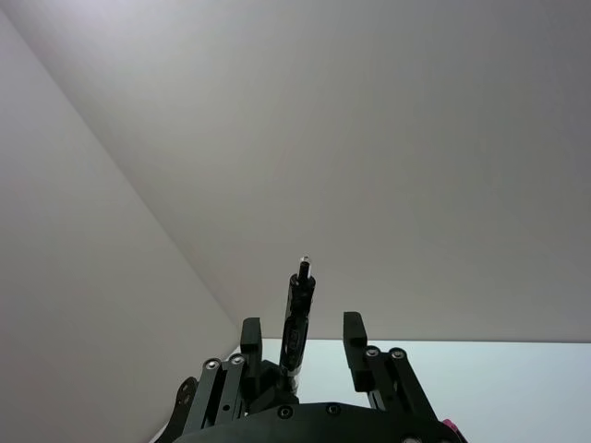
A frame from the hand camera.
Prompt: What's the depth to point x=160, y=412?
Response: 833 millimeters.

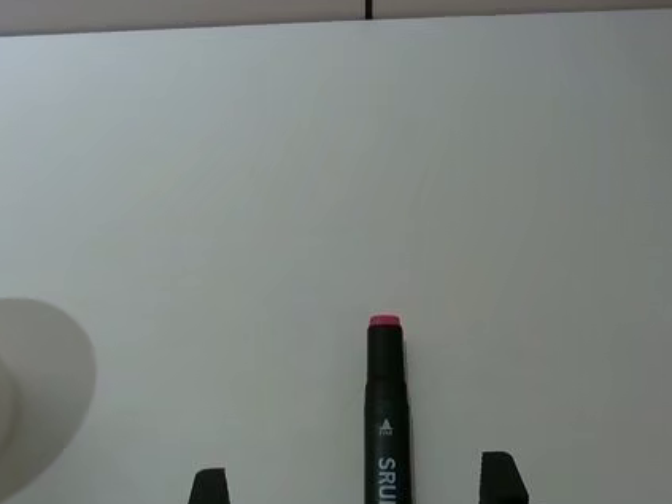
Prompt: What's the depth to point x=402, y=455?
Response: 218 millimeters.

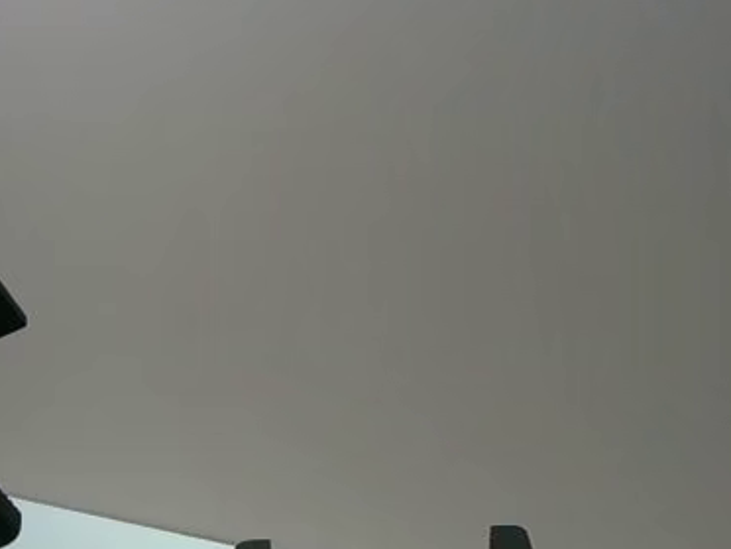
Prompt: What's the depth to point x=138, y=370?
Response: 638 millimeters.

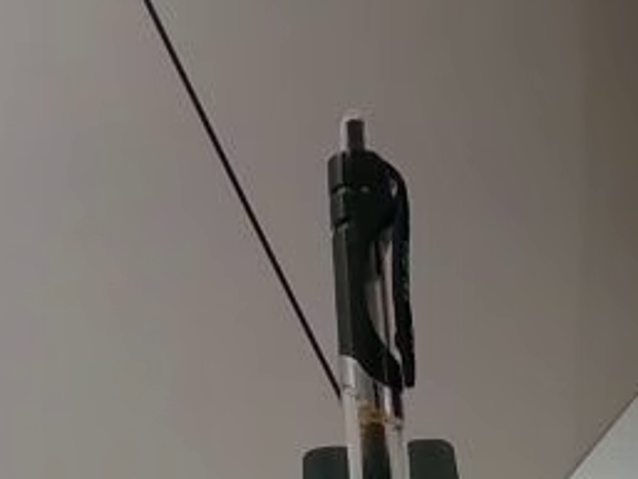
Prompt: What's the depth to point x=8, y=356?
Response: 467 millimeters.

